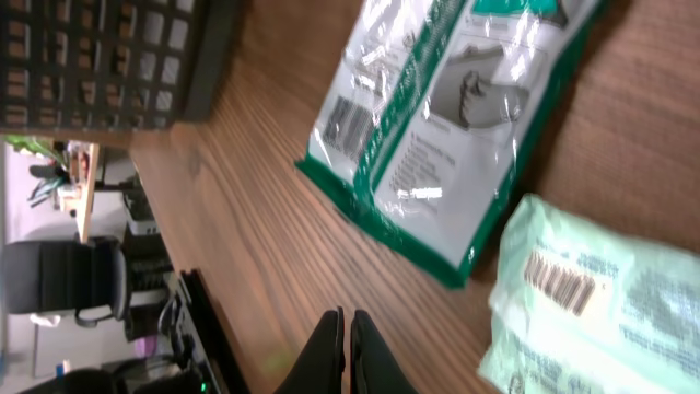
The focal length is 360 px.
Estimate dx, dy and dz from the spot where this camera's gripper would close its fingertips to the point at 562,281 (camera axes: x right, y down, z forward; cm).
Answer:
(7.8, -0.4, 3.2)

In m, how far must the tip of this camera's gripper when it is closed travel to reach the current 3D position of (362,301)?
0.137

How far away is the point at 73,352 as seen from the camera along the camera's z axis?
8.785ft

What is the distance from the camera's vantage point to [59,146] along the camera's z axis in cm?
178.8

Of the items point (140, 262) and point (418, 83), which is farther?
point (140, 262)

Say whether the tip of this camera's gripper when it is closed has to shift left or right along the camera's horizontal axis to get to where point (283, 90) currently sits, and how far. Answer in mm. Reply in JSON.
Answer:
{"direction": "left", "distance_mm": 52}

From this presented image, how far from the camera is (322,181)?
0.761 ft

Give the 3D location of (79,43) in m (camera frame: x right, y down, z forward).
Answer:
(-0.221, -0.127, 0.291)

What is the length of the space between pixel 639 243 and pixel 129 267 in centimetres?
243.8

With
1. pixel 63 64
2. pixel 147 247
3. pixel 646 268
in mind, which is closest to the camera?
pixel 646 268

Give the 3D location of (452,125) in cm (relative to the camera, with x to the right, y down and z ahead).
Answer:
(4.8, -3.2, 16.2)

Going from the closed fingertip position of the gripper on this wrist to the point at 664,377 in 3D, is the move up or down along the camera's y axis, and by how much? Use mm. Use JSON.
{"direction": "down", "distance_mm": 20}

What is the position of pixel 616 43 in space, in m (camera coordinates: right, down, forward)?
(0.101, -0.057, 0.132)

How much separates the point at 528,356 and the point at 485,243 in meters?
0.048

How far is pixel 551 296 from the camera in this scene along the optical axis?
129mm

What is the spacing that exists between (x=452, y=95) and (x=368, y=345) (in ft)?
0.418

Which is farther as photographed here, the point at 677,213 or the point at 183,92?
the point at 183,92

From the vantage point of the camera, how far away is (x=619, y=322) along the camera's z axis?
116 mm

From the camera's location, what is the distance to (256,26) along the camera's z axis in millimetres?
328

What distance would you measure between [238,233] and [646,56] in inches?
12.76

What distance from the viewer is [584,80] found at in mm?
139

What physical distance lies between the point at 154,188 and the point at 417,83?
515 millimetres

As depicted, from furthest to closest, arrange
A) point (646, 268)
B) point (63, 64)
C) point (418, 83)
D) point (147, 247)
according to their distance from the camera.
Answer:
1. point (147, 247)
2. point (63, 64)
3. point (418, 83)
4. point (646, 268)

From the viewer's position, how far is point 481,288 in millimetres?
170

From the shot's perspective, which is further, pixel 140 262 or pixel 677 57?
pixel 140 262

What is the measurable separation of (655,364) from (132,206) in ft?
7.594

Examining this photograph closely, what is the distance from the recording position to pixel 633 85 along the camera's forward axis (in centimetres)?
12.8
